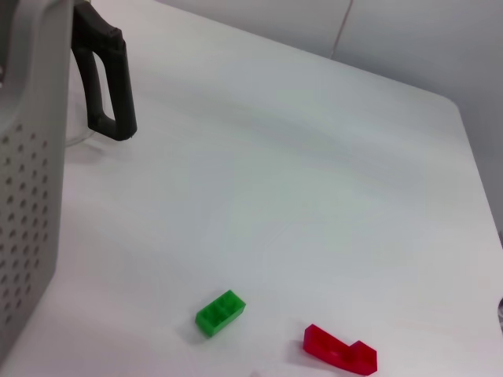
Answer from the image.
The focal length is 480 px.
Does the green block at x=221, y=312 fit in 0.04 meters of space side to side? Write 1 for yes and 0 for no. 1
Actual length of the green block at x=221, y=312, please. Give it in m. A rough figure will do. Around 0.03 meters, longest side.
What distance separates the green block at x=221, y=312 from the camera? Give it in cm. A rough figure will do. That's 31 centimeters.
